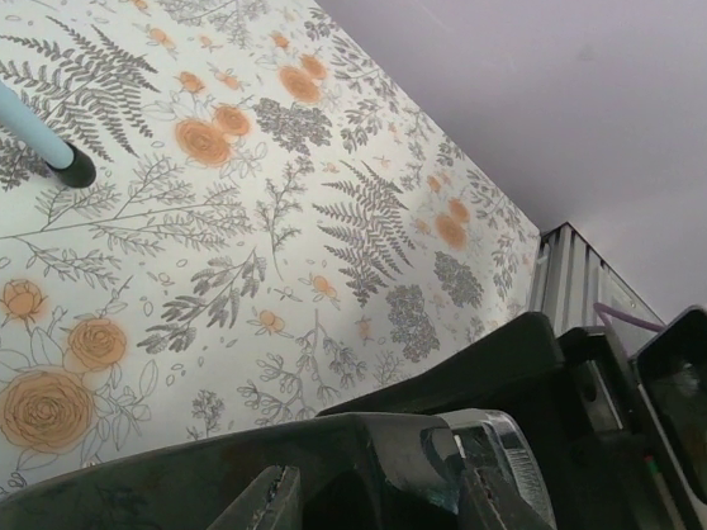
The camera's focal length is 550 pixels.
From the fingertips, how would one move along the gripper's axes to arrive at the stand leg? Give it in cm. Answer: Left 15.8cm, then up 4.4cm, then forward 17.1cm.
